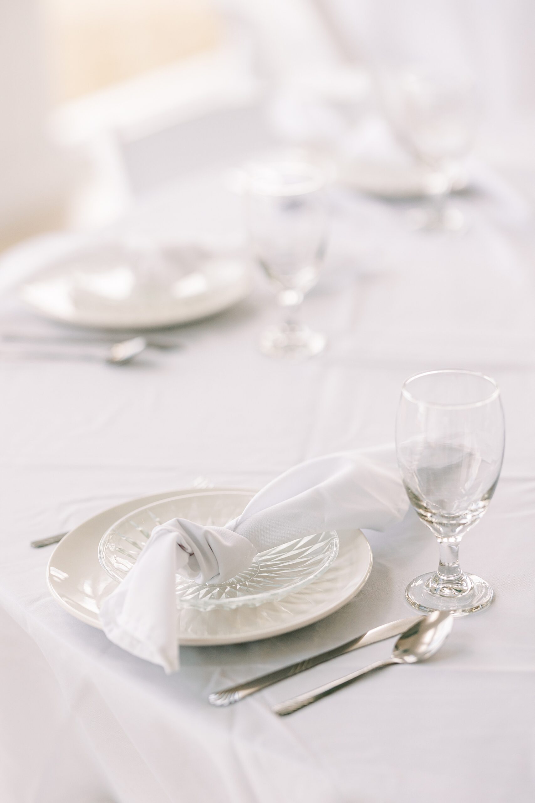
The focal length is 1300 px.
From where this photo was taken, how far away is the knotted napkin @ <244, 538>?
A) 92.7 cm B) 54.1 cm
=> A
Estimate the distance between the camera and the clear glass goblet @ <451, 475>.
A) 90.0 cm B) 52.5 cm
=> A
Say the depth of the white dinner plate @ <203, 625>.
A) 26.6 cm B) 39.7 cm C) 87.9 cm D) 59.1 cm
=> C
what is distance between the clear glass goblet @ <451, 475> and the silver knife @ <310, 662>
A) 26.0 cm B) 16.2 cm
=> B
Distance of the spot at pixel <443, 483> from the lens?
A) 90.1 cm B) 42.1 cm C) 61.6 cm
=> A
